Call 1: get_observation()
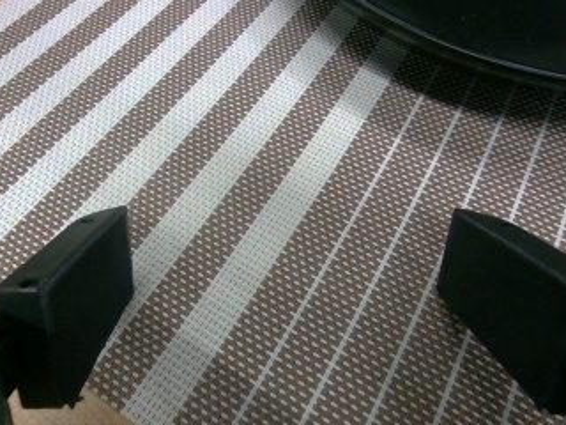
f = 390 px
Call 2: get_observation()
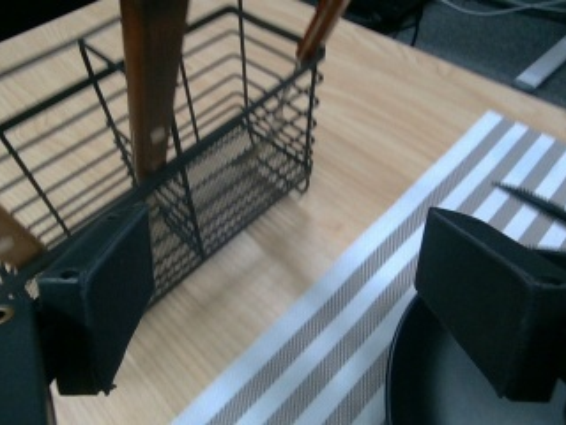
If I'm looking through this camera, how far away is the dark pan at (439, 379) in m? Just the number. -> 0.225
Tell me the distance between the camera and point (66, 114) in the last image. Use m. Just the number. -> 0.374
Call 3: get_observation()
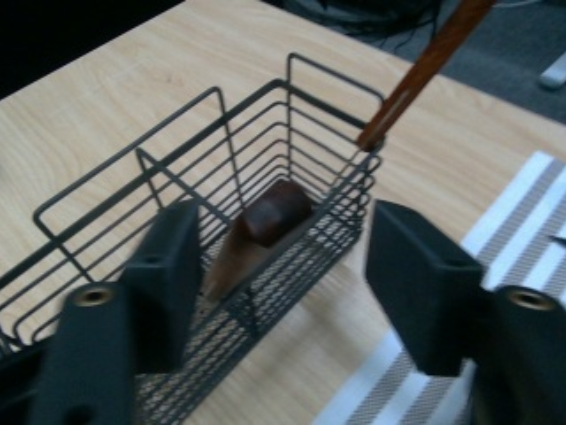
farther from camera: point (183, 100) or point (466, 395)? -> point (183, 100)
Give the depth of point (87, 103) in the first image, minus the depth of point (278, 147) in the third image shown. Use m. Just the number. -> -0.260
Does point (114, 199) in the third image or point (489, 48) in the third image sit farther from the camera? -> point (489, 48) in the third image
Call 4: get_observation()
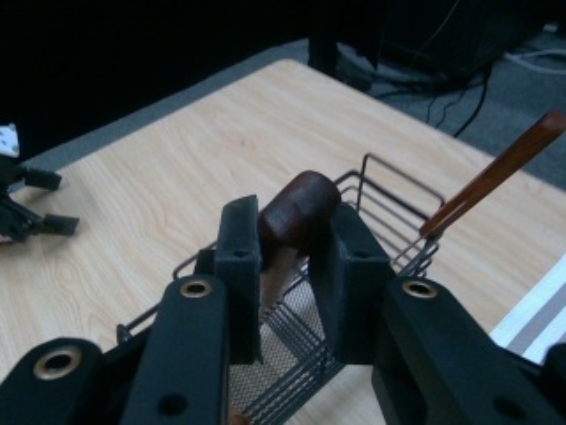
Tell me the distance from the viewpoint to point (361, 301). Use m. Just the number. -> 0.079
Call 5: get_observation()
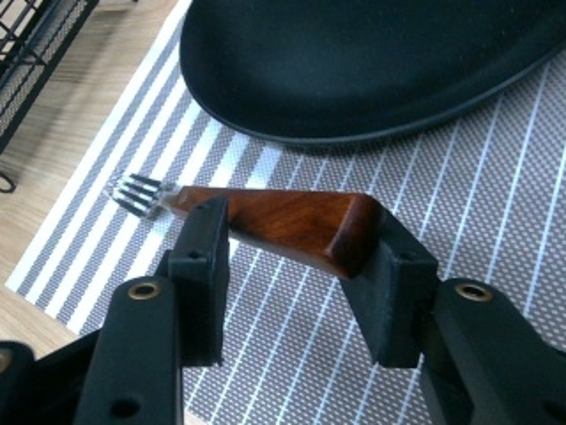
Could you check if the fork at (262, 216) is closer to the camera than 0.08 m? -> no
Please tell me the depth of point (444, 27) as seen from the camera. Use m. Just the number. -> 0.187
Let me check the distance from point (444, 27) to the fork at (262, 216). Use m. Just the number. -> 0.148
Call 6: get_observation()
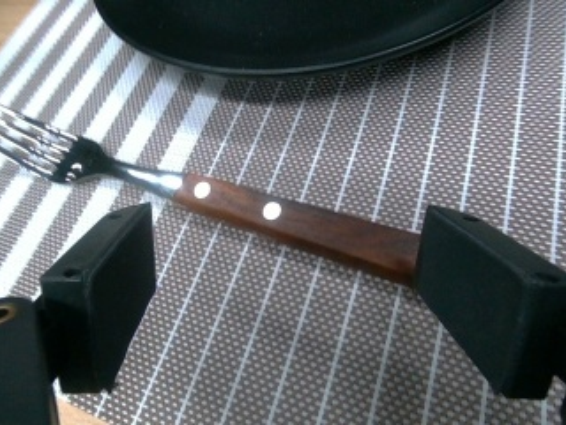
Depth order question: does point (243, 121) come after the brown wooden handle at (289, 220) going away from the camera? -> yes
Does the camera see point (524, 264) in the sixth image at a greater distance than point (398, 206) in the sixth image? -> no
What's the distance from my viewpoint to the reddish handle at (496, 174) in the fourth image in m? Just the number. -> 0.206
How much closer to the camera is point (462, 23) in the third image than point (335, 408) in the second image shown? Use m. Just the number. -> 0.078
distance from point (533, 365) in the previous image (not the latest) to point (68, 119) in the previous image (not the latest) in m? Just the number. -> 0.326
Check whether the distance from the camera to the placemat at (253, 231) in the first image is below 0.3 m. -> yes
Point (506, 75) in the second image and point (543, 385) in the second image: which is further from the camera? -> point (506, 75) in the second image
